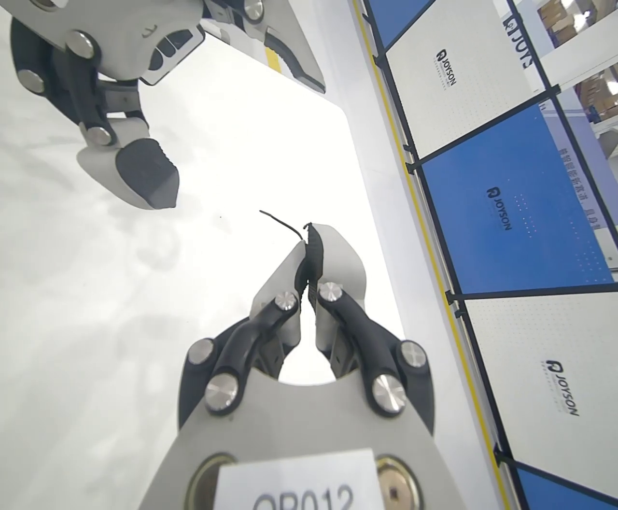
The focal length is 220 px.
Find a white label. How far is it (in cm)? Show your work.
Position in the image: (342, 480)
Opposite edges: (218, 479), (377, 479)
Span in pixels = 377 − 218 = 159 px
Real span ≈ 3.2 cm
Depth = focal length × real span ÷ span in pixels = 220 × 3.2 ÷ 159 = 4.4 cm
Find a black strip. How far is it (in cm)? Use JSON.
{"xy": [546, 94], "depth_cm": 164.1}
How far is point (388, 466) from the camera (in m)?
0.045
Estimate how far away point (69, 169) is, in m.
0.221
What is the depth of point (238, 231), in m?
0.324
